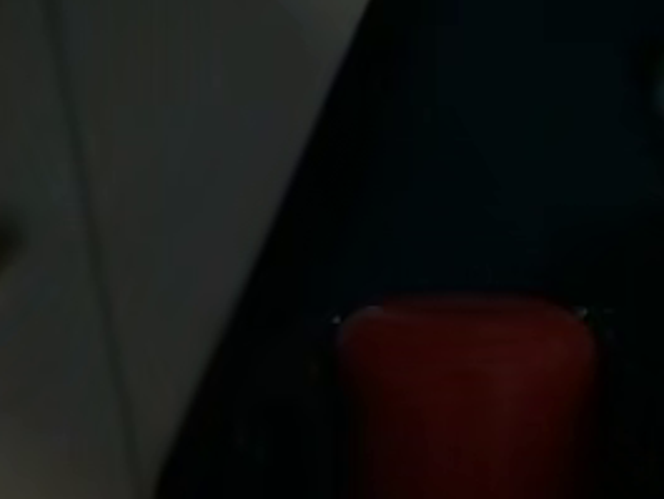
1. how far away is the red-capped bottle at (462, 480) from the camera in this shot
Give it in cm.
Roughly 9.0 cm from the viewpoint.
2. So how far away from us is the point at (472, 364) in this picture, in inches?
The depth is 3.5 in.
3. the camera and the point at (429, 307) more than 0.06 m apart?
Yes.
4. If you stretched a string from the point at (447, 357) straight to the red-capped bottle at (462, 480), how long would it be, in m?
0.011 m or so.
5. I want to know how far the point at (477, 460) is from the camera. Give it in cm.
It's 8.9 cm away.
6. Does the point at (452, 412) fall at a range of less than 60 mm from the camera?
No.
